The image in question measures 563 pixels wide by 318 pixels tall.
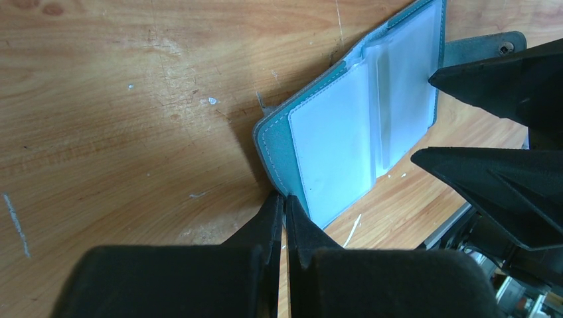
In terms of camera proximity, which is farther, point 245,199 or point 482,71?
point 482,71

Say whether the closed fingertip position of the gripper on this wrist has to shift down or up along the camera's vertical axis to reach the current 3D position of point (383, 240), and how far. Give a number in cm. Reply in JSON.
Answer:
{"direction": "down", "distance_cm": 5.8}

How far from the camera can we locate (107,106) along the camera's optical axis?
0.087 m

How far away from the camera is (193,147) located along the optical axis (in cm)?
11.1

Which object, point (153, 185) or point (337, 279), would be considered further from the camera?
point (153, 185)

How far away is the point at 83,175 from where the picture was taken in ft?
0.295

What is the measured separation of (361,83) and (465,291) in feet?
0.423

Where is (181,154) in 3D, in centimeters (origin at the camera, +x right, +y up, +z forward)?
(-4.0, 0.3, 10.9)

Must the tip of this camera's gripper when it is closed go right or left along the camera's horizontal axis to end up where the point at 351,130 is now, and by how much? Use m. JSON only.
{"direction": "right", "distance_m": 0.036}

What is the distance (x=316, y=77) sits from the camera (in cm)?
13.8

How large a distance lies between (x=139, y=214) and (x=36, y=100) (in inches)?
1.94

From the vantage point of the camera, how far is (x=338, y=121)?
0.145 m

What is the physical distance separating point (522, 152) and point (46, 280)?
0.200m

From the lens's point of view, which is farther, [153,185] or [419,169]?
[419,169]

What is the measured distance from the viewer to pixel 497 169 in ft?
0.456

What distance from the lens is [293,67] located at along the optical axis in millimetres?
127

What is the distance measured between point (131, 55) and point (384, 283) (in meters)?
0.091

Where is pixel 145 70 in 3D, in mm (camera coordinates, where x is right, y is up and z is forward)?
(-45, 29, 90)

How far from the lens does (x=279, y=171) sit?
0.431 feet

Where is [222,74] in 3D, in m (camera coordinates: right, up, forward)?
(-0.024, 0.033, 0.107)

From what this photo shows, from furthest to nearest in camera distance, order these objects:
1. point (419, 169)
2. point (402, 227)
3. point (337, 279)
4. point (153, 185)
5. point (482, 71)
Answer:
point (402, 227) → point (419, 169) → point (482, 71) → point (153, 185) → point (337, 279)

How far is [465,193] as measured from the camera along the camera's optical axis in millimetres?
159

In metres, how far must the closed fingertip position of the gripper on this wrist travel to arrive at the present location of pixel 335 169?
0.033

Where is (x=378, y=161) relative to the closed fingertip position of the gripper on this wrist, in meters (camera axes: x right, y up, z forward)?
(0.062, 0.019, 0.042)

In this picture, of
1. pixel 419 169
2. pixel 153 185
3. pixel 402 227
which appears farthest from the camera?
pixel 402 227

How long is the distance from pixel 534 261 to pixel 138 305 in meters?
0.529

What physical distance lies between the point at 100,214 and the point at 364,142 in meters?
0.134
